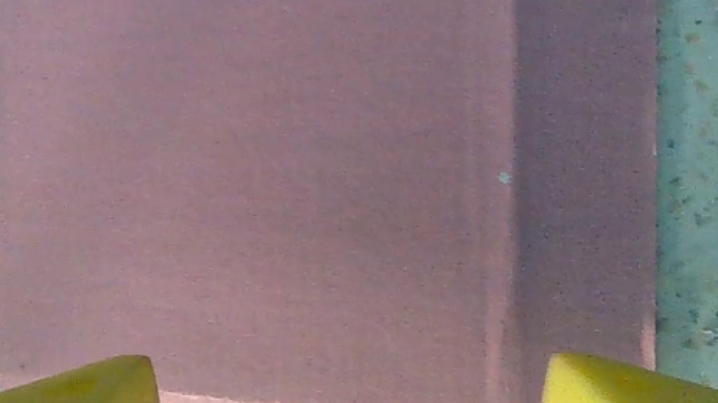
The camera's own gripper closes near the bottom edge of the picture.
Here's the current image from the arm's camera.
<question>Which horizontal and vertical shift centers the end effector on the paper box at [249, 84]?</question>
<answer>left by 2.2 centimeters; up by 2.6 centimeters</answer>
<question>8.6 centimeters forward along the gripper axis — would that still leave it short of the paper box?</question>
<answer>no</answer>
